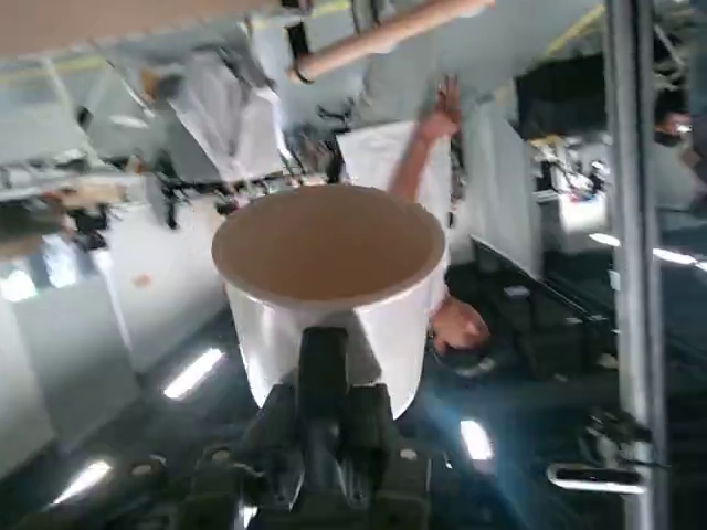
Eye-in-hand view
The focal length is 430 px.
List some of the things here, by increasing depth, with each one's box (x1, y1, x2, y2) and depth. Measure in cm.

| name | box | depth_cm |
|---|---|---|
| wooden rod | [288, 0, 495, 83] | 29.6 |
| metal pole | [605, 0, 669, 530] | 56.1 |
| metal pole | [41, 57, 103, 167] | 202.2 |
| ceiling light | [163, 349, 224, 400] | 509.5 |

